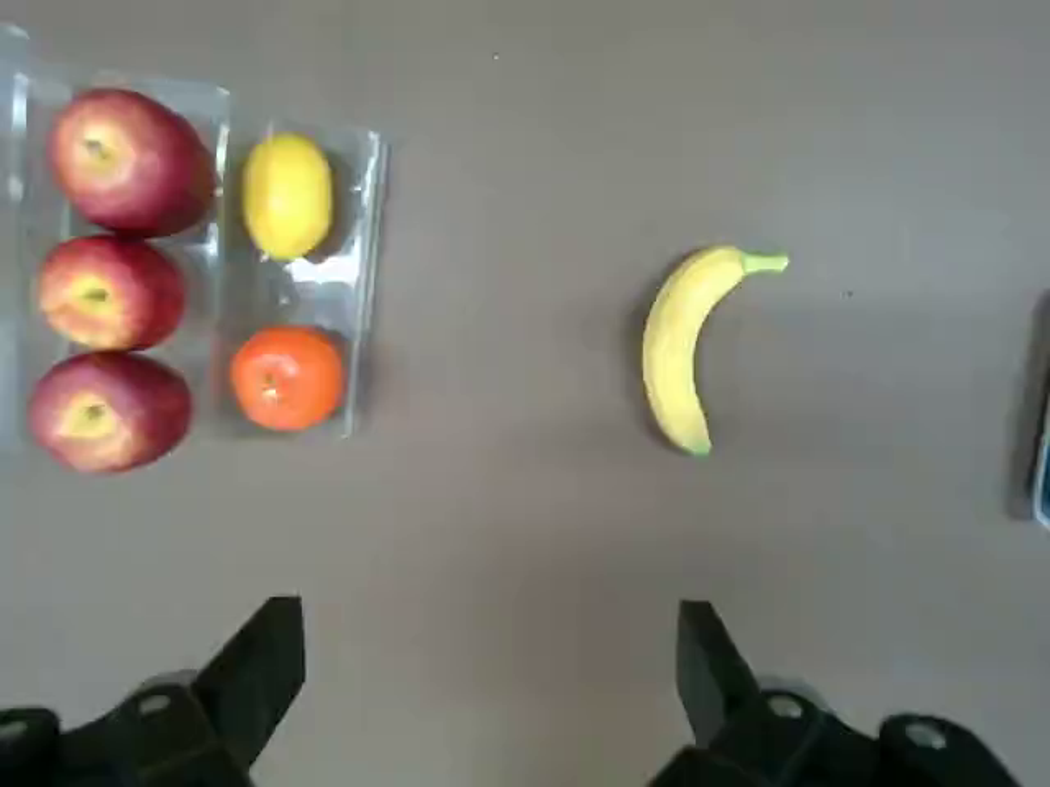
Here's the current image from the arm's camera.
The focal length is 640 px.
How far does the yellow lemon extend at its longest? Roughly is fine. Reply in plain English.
It measures roughly 83 mm.

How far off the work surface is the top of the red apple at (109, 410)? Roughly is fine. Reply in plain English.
It reaches 149 mm.

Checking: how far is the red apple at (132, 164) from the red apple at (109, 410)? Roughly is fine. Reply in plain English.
That's roughly 141 mm.

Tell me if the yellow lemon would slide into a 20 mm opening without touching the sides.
no

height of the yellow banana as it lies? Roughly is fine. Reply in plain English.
I'd say 33 mm.

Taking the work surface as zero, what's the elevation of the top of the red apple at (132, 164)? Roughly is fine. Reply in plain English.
It reaches 149 mm.

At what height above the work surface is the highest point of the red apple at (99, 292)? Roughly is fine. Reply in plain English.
It reaches 144 mm.

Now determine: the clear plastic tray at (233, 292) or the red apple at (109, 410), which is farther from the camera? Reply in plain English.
The more distant is the clear plastic tray.

